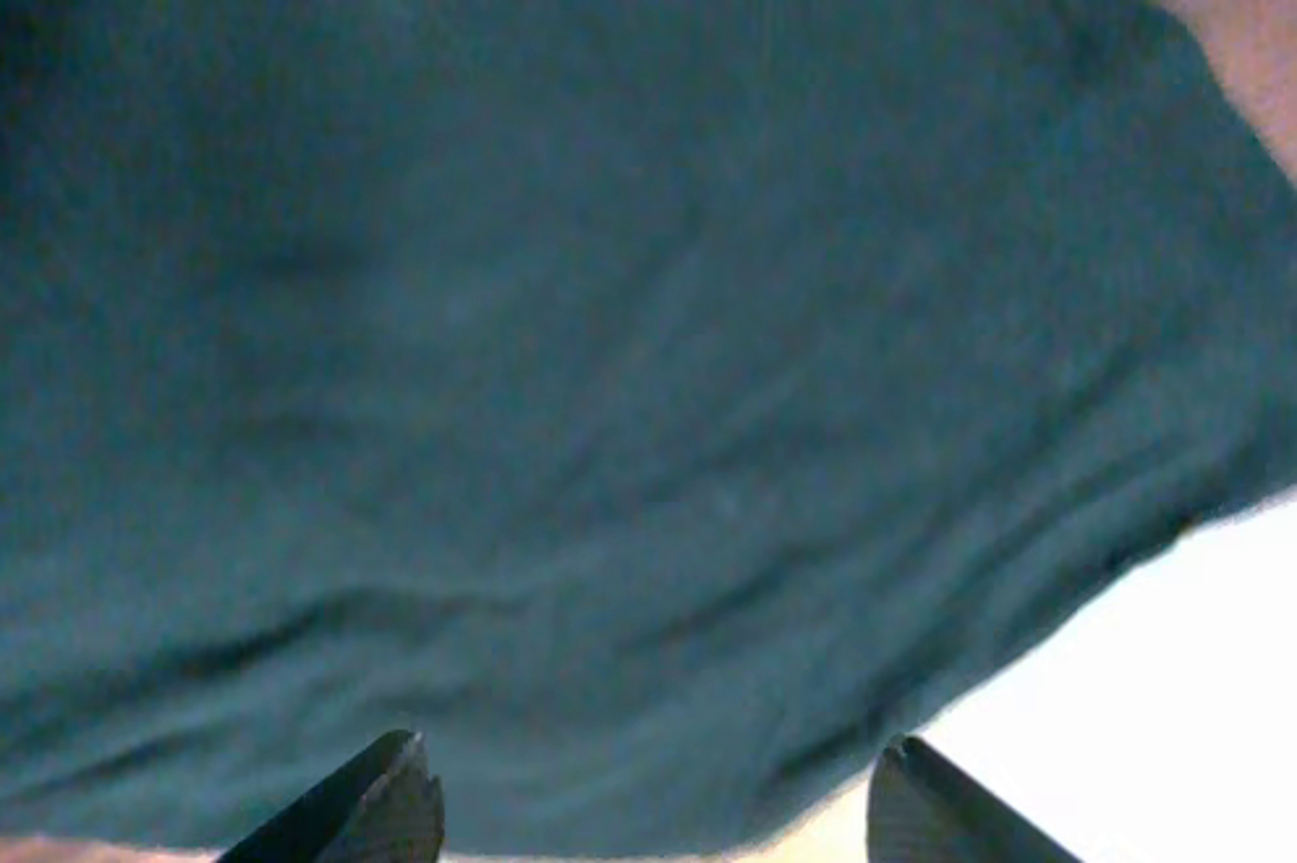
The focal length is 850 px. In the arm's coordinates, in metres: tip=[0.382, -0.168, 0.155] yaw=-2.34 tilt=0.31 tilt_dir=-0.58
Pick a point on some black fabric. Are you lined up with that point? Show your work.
Black fabric: pixel (558, 380)
Going straight down, the gripper lands at: (686, 517)
Offset right in the picture: about -0.039 m
Offset up in the picture: about 0.042 m
Picture right, in the arm's axes = (cos(yaw), sin(yaw)) = (cos(-2.34), sin(-2.34)) = (-0.696, -0.718)
Picture up, in the arm's axes = (-sin(yaw), cos(yaw)) = (0.718, -0.696)
Move = offset right * picture right + offset up * picture up = -0.039 * (-0.696, -0.718) + 0.042 * (0.718, -0.696) = (0.057, -0.001) m
Goal = tip + move = (0.382, -0.168) + (0.057, -0.001) = (0.439, -0.169) m
Length of the move = sqrt(0.057^2 + (-0.001)^2) = 0.057 m
Lined up (within 0.02 m)? 0.057 >= 0.02, so no
